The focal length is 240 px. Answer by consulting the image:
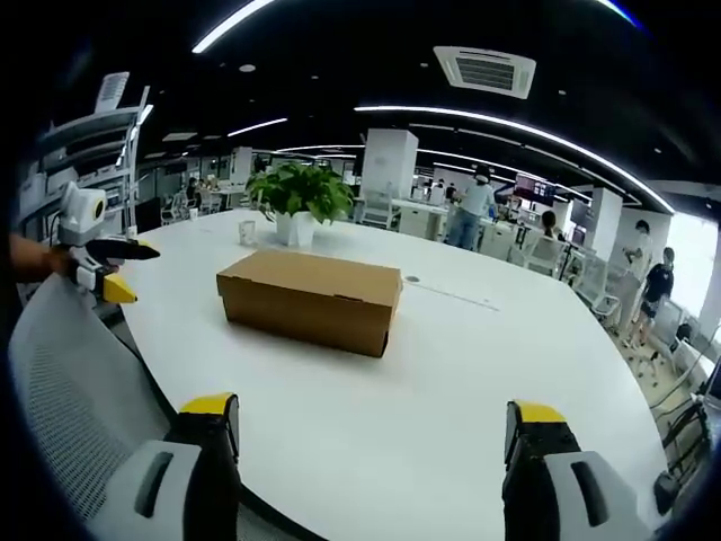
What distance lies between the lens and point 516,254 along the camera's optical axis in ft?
8.702

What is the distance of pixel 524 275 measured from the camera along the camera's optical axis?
869 millimetres

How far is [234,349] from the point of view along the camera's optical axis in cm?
31.6

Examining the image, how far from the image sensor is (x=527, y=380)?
12.43 inches

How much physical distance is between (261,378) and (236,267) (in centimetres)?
20.3

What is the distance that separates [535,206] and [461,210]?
1.496m

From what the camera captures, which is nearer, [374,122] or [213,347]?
[213,347]

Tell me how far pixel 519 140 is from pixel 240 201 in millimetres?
6511

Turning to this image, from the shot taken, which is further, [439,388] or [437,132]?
[437,132]

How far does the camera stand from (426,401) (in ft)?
0.912

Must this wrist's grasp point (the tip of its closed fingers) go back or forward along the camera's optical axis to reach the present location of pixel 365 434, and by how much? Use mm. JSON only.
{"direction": "forward", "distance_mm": 100}

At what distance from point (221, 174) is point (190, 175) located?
0.965 meters

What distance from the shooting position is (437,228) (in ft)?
11.394

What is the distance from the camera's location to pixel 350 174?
5.680 metres

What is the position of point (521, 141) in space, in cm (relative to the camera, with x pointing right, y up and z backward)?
(334.7, 332.7, -378.2)

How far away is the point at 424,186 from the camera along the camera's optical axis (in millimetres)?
5788

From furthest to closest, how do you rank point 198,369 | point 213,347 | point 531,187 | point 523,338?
1. point 531,187
2. point 523,338
3. point 213,347
4. point 198,369

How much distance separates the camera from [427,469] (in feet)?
0.621

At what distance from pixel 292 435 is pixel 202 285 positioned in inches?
17.83

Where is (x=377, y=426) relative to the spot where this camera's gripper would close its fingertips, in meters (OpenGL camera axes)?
(-0.004, -0.100, -0.112)

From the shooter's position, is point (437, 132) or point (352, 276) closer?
point (352, 276)

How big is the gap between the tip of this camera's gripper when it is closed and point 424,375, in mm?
217

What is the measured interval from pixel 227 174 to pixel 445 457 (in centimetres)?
760.1

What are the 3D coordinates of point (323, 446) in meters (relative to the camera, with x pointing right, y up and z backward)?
(-0.050, -0.164, -0.206)

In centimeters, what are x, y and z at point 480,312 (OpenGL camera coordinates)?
(25.7, -5.4, -52.0)

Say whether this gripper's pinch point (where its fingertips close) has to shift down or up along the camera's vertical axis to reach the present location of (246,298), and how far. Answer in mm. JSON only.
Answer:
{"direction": "up", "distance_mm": 42}

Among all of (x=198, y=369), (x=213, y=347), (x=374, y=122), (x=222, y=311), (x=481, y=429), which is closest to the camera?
(x=481, y=429)
